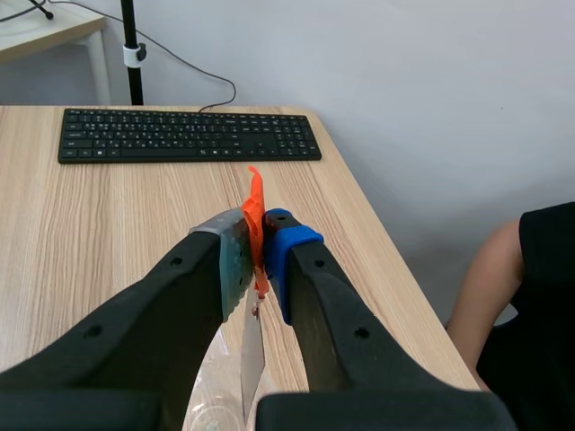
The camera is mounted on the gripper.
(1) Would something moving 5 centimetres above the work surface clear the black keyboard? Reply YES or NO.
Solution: YES
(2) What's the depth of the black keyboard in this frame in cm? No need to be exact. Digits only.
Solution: 52
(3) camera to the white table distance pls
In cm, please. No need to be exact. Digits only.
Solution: 65
